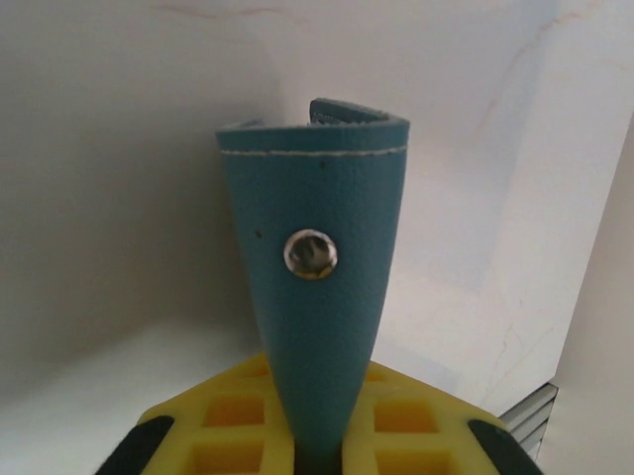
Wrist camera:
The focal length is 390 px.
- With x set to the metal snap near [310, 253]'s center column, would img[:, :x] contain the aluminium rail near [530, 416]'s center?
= no
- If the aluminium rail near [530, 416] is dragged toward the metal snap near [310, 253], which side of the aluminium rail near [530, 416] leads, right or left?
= left
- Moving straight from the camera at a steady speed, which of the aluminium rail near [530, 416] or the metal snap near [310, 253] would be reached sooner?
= the metal snap
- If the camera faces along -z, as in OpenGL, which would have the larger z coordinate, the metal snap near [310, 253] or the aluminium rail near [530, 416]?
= the metal snap
